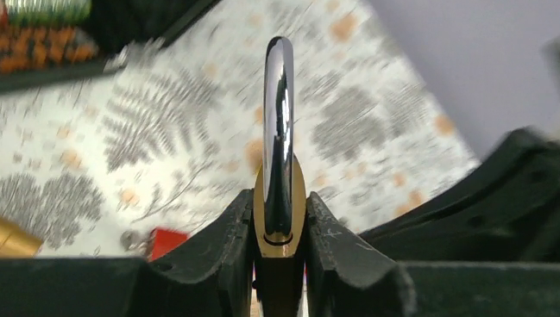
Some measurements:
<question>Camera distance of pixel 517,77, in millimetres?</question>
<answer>Looks like 576 mm.</answer>
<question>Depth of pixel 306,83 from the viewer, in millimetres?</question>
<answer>About 507 mm.</answer>
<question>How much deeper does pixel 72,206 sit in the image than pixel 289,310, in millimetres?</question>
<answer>202 mm farther.</answer>
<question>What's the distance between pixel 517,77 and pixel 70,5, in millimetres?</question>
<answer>Estimated: 617 mm.</answer>
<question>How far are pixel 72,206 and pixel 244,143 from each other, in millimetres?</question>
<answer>Approximately 182 mm.</answer>
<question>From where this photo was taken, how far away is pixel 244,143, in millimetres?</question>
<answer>Depth: 420 mm.</answer>
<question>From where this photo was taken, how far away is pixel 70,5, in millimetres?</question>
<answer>That's 336 mm.</answer>
